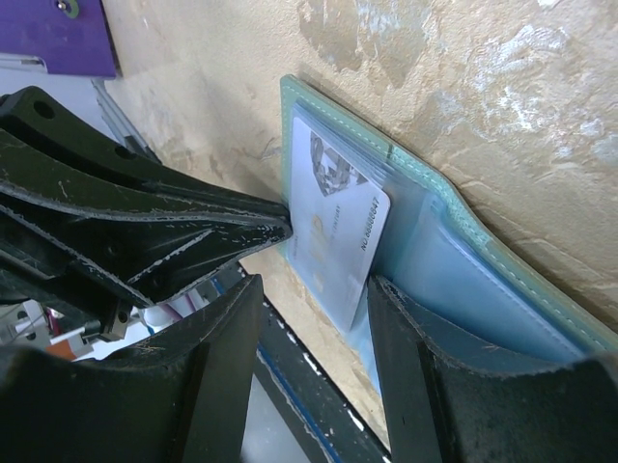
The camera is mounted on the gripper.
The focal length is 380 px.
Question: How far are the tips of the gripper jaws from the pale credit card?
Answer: 1.2 inches

